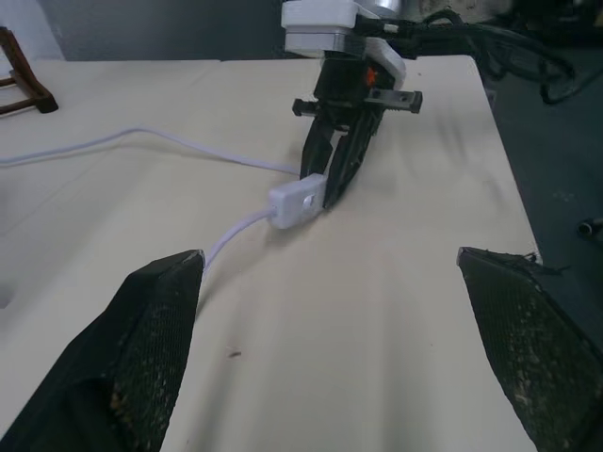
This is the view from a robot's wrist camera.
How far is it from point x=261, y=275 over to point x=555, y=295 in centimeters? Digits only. 17.9
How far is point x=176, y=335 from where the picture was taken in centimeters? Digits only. 8.0
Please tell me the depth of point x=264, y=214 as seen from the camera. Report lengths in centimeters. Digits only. 23.8
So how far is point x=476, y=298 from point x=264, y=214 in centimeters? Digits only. 16.3
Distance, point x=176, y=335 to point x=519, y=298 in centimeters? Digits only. 7.2
